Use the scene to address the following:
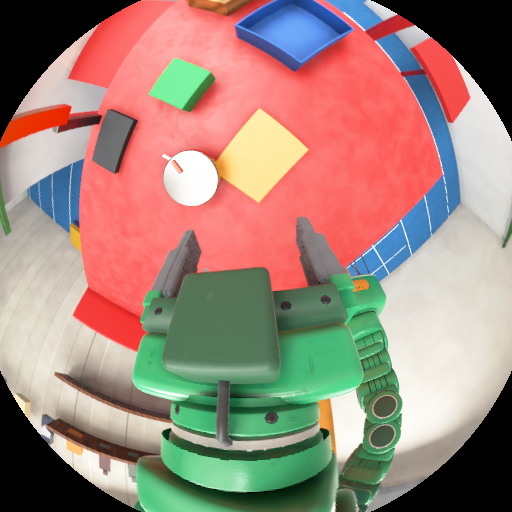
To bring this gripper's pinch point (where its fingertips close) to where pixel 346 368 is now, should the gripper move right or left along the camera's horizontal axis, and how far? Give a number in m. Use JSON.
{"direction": "right", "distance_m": 0.041}

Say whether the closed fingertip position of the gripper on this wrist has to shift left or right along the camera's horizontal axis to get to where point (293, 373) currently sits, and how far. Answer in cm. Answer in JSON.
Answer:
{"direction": "right", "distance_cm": 2.2}

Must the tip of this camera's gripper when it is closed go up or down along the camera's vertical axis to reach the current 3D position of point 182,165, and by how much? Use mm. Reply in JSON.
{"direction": "up", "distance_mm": 136}

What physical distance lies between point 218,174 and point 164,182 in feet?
0.342

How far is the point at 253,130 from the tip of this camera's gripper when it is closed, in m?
0.218

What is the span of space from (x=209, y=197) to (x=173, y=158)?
0.327ft

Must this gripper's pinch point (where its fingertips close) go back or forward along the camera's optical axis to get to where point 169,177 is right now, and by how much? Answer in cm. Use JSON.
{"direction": "forward", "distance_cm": 9.8}

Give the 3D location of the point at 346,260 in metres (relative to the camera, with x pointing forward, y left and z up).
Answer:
(0.460, -0.273, -0.014)

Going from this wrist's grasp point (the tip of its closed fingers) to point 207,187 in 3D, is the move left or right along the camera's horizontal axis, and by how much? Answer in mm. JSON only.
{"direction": "left", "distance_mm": 76}

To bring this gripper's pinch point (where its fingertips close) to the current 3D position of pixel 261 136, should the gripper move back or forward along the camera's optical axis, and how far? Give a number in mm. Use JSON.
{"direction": "forward", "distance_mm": 91}

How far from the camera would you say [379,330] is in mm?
396

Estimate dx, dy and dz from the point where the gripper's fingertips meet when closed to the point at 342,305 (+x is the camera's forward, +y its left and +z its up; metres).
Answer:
(-0.093, -0.047, -0.041)

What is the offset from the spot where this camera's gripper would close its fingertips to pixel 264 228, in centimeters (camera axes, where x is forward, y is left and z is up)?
(22.9, -2.9, 4.4)

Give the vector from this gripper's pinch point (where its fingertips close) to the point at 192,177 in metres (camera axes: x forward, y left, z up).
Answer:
(0.103, 0.101, 0.117)

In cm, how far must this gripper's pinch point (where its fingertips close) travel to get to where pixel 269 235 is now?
24.8

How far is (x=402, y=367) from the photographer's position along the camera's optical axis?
99.7cm

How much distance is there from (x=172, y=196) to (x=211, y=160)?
102 mm

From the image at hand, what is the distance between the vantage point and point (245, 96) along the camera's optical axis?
7.92 inches

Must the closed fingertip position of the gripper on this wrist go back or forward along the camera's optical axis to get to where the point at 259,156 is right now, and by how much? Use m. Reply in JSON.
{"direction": "forward", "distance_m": 0.117}

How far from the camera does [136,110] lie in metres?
0.184
